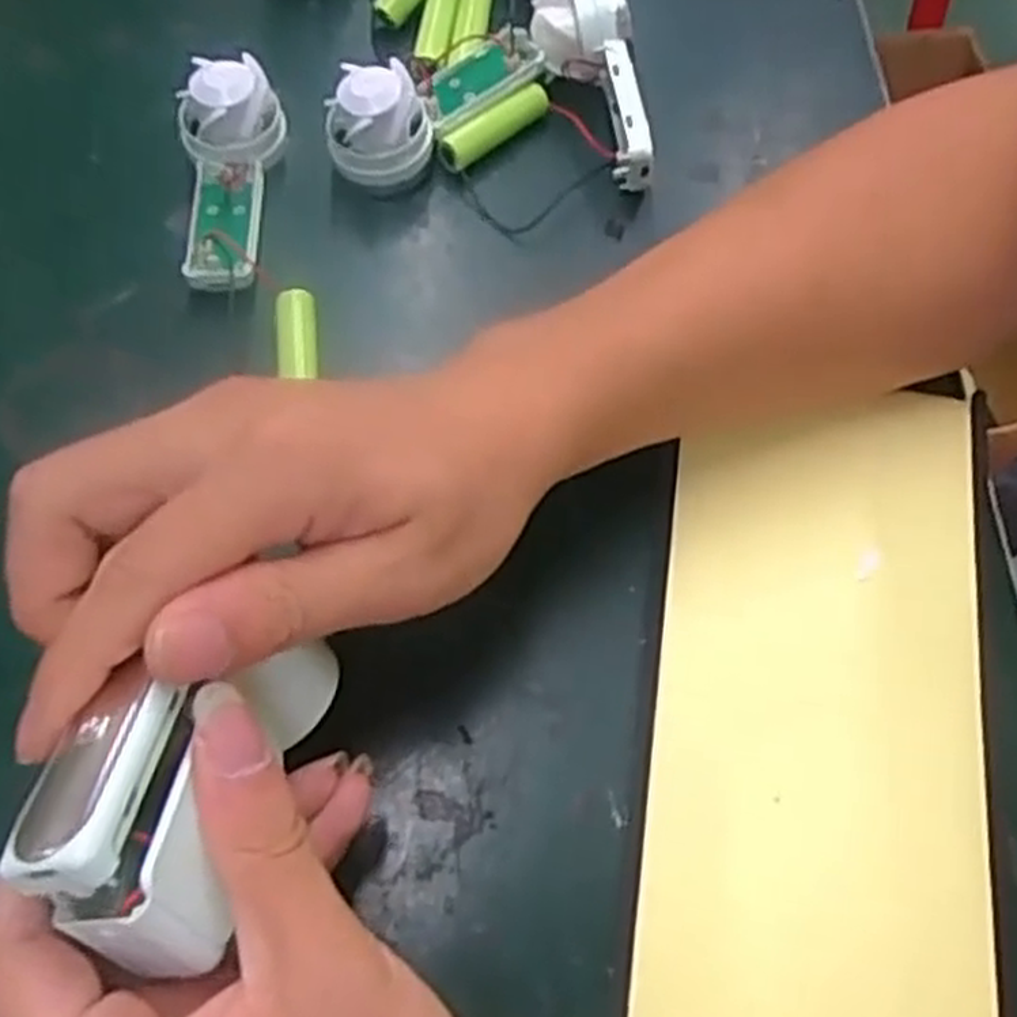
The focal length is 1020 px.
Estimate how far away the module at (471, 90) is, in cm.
40.4
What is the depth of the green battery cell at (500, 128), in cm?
41.4
